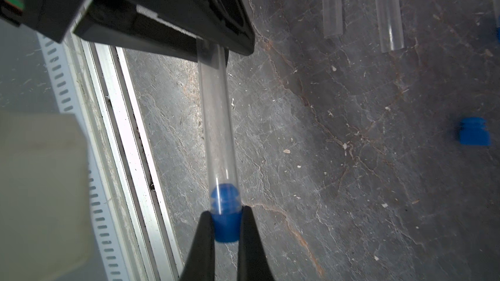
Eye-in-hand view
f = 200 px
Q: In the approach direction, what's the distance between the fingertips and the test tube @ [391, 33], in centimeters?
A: Approx. 12.2 centimeters.
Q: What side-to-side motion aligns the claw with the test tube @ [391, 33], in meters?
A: Estimate: 0.147 meters to the right.
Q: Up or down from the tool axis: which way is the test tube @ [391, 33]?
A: The gripper should go up.
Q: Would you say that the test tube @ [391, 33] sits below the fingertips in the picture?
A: No.
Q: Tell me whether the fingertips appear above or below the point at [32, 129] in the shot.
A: The fingertips appear below the point at [32, 129] in the shot.
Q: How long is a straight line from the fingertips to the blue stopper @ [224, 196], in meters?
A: 0.020 meters in a straight line.
